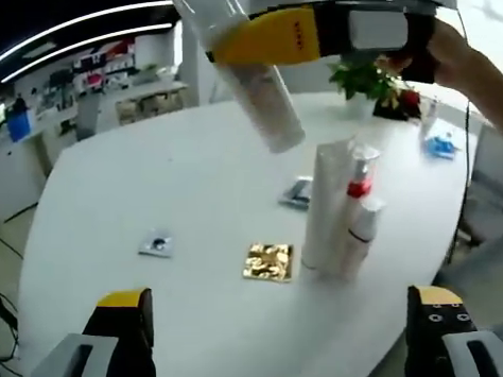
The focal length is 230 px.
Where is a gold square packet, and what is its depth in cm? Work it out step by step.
Position in the image: (269, 261)
Edge pixels: (246, 261), (292, 263)
Apparent size = √((292 - 246)² + (263 - 261)²) = 46 px
Physical size ≈ 6.4 cm
Depth = focal length · physical size / apparent size = 230 · 6.4 / 46 = 32.0 cm
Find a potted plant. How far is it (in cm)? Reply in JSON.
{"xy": [373, 81], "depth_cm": 83.1}
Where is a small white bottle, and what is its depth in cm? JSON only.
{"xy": [365, 224], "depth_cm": 22.0}
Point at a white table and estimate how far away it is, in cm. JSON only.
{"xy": [123, 198], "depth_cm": 40.3}
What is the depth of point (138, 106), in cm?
330.9
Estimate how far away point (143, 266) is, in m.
0.276
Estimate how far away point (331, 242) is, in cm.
23.6
